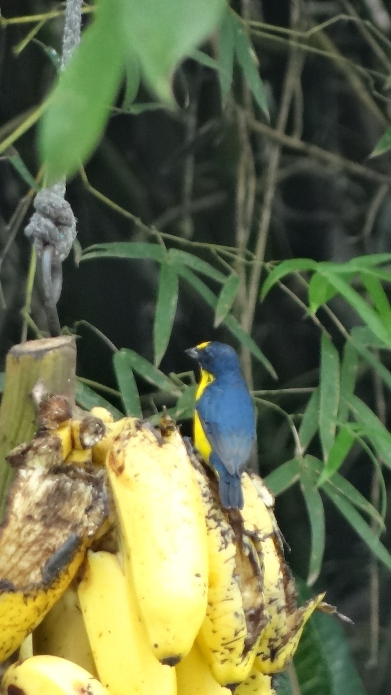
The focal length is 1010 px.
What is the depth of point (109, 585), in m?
0.455
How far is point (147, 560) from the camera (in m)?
0.441
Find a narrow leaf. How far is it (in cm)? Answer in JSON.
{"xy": [329, 393], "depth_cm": 72.3}
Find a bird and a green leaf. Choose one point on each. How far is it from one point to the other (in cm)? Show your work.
Bird: at (224, 417), depth ~ 67.5 cm
Green leaf: at (314, 517), depth ~ 73.8 cm
Difference across the image ~ 10.2 cm
Depth difference = 73.8 - 67.5 = 6.3 cm
Distance = sqrt(difference across the image**2 + depth difference**2) = sqrt(10.2**2 + 6.3**2) = 12.0 cm
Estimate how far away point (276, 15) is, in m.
0.873
